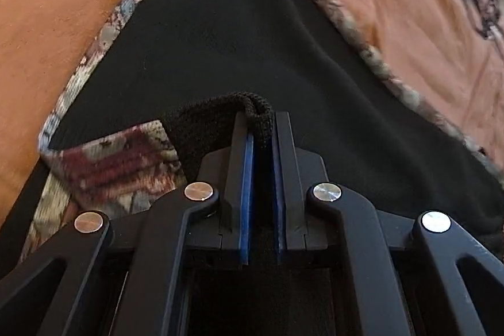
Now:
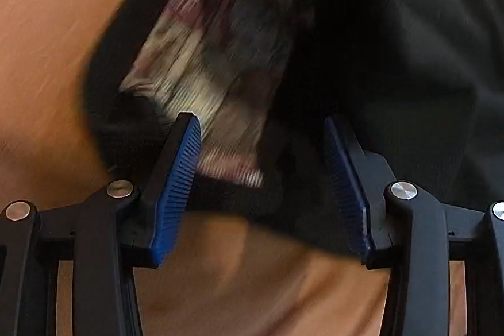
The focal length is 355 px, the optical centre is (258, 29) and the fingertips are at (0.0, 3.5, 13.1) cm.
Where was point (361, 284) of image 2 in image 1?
out of view
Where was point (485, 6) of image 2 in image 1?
[403, 155]
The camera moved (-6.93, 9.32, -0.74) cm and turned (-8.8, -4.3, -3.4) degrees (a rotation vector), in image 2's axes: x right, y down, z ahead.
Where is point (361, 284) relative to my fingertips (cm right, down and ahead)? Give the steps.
Same point in image 1: out of view, so can't triangulate
Estimated depth ≈ 15.4 cm
Right of the camera ≈ 5.7 cm
Down from the camera ≈ 14.1 cm
From the fingertips = (right, down, depth) − fingertips = (5.7, 14.1, 15.4) − (0.0, 3.5, 13.1) = (5.7, 10.6, 2.3) cm
Is that point where the fingertips would close? no
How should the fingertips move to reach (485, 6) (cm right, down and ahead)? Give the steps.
Same point in image 1: (403, 155)
Lens distortion: too large to triangulate
Estimated depth ≈ 27.3 cm
Right of the camera ≈ 20.5 cm
Down from the camera ≈ -2.2 cm
From the fingertips = (right, down, depth) − fingertips = (20.5, -2.2, 27.3) − (0.0, 3.5, 13.1) = (20.5, -5.7, 14.2) cm
Is that point where the fingertips would close? no
